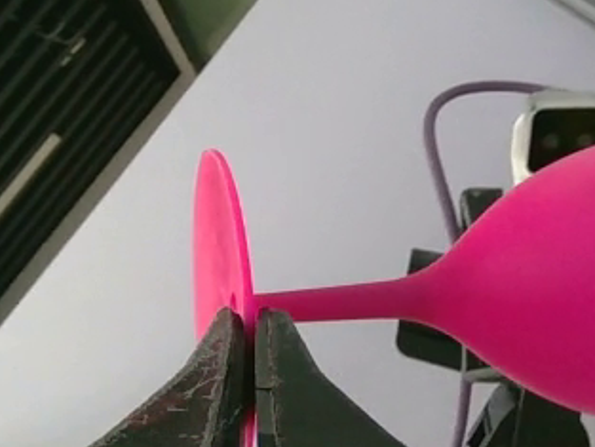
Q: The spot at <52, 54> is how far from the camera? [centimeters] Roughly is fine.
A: 262
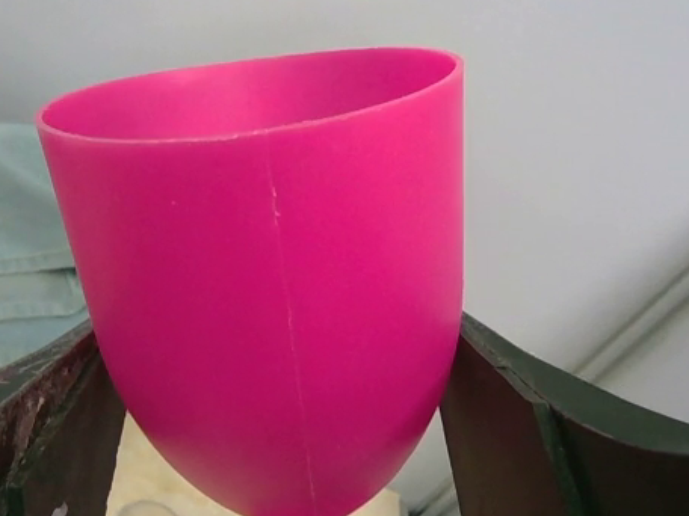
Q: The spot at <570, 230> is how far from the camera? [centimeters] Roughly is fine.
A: 63
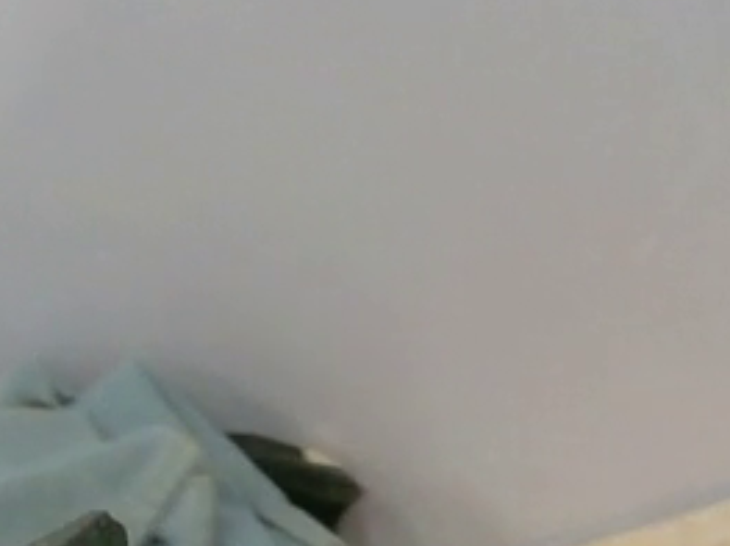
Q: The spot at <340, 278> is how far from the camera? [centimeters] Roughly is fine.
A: 66
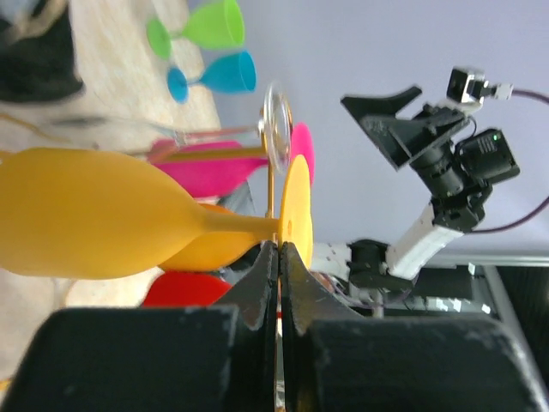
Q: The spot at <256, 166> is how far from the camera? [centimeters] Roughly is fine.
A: 37
